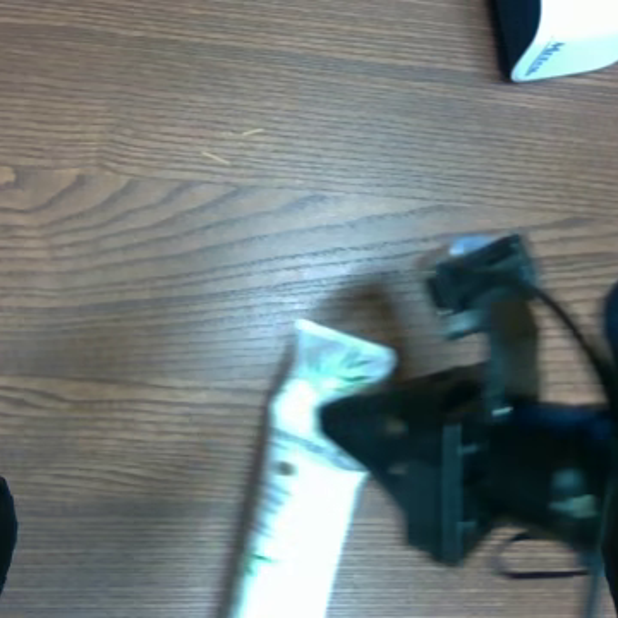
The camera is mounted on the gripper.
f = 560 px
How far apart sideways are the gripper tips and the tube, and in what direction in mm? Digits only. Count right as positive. 6
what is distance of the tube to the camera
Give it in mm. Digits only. 321
